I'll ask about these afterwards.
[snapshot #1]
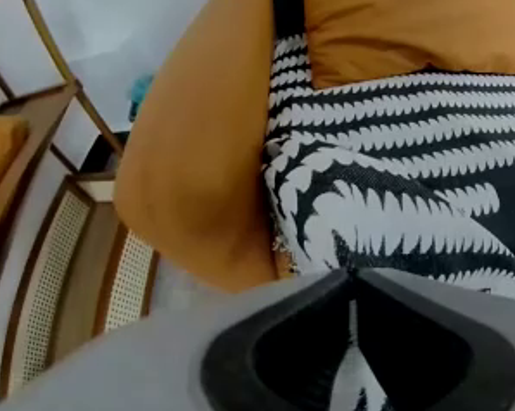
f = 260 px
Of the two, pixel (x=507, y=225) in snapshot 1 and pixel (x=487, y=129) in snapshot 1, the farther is pixel (x=487, y=129) in snapshot 1.
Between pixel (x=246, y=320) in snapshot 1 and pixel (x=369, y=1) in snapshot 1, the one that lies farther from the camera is pixel (x=369, y=1) in snapshot 1.
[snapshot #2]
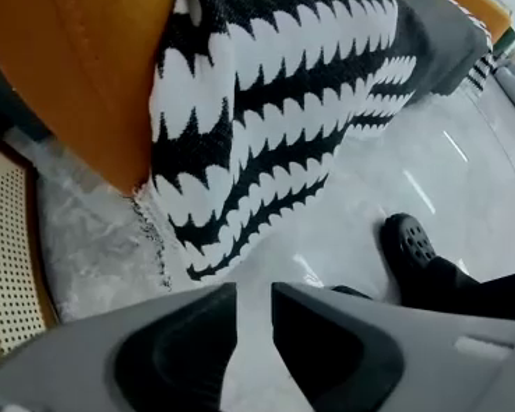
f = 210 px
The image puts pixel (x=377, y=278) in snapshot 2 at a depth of three hundred eighty-nine millimetres.
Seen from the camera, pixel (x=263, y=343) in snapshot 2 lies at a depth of three hundred eighteen millimetres.
